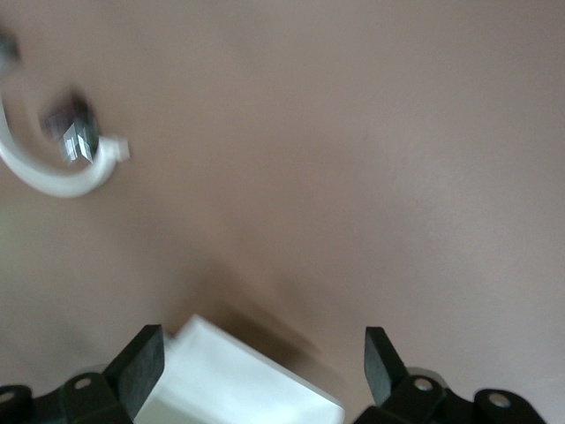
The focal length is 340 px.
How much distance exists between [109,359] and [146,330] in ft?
2.008

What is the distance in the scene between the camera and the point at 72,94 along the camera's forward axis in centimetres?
42.8

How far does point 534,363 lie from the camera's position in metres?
0.536

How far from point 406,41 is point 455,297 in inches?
13.91

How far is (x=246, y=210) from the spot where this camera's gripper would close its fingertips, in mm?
319

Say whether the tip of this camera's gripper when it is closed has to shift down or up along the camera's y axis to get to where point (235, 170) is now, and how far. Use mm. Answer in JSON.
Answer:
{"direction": "up", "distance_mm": 121}

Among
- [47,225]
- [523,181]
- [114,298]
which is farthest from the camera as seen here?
[114,298]

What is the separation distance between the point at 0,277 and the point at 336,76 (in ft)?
2.072

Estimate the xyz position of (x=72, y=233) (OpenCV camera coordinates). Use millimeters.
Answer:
(-326, 27, 521)

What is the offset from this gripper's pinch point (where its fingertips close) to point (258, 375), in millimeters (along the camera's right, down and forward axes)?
(-28, 165, 320)

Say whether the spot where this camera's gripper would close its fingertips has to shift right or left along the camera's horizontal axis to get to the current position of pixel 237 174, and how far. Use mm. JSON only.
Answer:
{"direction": "left", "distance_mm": 53}

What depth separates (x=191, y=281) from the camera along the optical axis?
53.7 cm

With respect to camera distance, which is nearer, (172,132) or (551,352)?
(172,132)

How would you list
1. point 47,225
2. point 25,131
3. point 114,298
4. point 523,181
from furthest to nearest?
point 114,298 → point 47,225 → point 25,131 → point 523,181

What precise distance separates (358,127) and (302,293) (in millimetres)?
260

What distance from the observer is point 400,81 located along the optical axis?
38.1 cm

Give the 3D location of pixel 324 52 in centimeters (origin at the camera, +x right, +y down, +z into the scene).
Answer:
(4.3, -18.0, 37.7)

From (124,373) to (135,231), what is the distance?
1.406 feet

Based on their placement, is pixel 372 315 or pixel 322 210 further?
pixel 372 315

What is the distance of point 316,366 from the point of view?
1.939 ft

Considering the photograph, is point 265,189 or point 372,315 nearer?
point 265,189

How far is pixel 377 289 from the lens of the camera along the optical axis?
1.659ft

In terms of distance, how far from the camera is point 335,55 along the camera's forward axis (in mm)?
376

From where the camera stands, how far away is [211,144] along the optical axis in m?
0.437

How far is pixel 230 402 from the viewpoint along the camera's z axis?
51.8 centimetres

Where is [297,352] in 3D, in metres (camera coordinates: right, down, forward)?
(0.020, 0.233, 0.581)

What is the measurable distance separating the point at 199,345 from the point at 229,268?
0.378 ft
